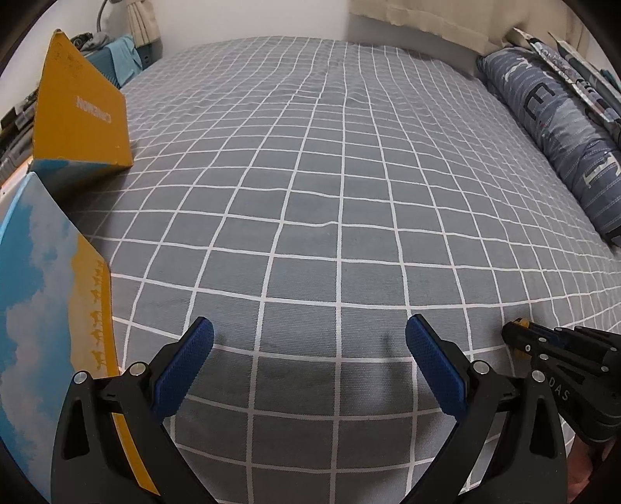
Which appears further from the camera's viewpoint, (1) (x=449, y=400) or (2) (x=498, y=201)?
(2) (x=498, y=201)

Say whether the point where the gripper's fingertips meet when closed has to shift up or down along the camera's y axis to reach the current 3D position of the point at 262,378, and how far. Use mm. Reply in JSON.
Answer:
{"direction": "down", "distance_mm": 39}

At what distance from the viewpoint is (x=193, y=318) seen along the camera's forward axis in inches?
5.66

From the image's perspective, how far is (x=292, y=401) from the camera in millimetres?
120

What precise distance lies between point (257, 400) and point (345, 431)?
0.181 feet

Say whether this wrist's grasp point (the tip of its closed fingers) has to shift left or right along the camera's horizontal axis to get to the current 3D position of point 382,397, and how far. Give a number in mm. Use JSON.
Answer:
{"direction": "right", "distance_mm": 45}

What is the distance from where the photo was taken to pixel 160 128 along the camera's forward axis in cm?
32.2

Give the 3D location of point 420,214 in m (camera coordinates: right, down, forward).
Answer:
(0.108, -0.039, 0.212)

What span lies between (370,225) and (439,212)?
8.4cm

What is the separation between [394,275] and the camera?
17.1 centimetres

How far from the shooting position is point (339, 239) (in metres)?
0.19

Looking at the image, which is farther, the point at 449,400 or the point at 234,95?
the point at 234,95

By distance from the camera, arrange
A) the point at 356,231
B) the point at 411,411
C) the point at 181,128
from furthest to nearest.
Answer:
the point at 181,128, the point at 356,231, the point at 411,411

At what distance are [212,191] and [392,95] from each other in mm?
469

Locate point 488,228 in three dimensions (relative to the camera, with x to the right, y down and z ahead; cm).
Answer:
(19.9, -2.8, 20.8)

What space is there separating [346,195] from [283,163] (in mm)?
81

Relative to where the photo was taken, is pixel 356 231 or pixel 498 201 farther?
pixel 498 201

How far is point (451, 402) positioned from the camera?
60 mm

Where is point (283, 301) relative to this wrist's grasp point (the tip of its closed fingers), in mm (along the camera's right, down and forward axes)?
(-16, -3, 25)

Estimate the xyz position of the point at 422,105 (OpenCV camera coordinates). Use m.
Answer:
(0.260, -0.343, 0.426)

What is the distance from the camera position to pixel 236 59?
0.55m

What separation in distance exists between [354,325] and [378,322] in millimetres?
17

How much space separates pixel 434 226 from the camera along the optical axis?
0.20m

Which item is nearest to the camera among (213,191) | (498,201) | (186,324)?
(186,324)

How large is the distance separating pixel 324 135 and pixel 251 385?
0.30 meters

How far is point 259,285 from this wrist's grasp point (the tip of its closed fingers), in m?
0.05

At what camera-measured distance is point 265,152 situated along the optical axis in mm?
260
